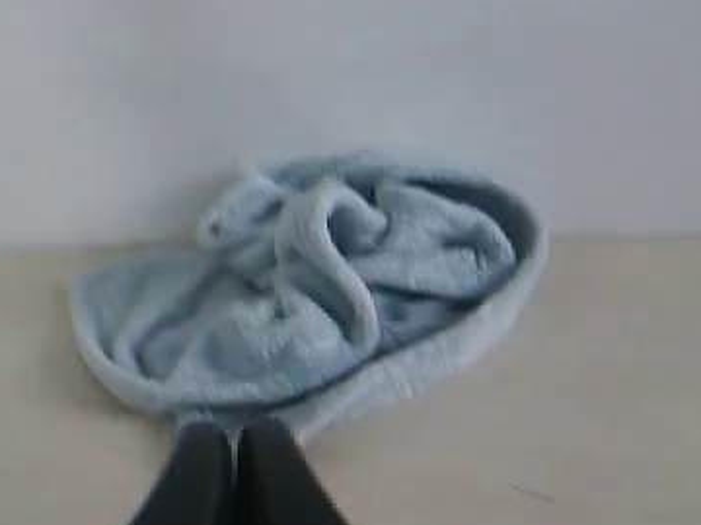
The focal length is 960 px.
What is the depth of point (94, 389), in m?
0.657
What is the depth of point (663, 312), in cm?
57.4
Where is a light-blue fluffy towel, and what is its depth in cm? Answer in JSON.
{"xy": [349, 279], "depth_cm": 58.5}
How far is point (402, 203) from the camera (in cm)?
62.8
